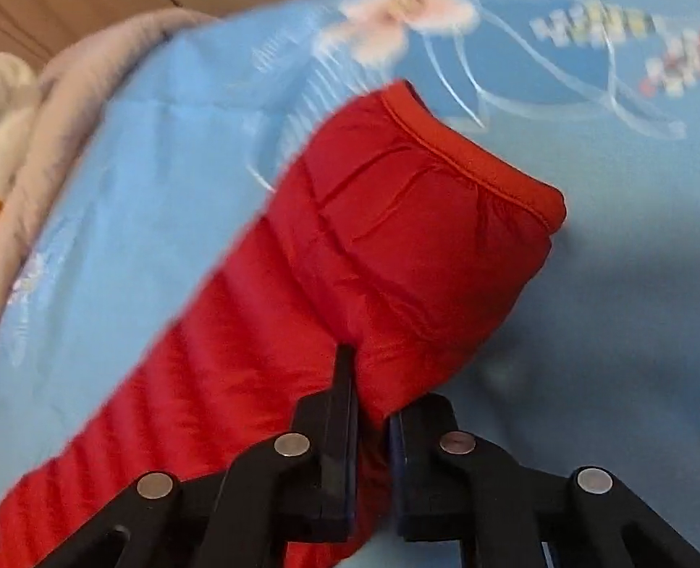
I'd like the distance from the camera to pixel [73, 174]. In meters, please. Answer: Roughly 0.484 meters.
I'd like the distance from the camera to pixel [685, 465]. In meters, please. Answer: Roughly 0.090 meters.
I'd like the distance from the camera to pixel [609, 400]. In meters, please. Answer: Roughly 0.110 meters.
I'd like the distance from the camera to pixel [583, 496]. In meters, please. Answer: Roughly 0.062 meters.
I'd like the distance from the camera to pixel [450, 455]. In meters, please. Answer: Roughly 0.076 meters.
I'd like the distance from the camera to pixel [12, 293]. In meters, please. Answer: Roughly 0.480 meters.
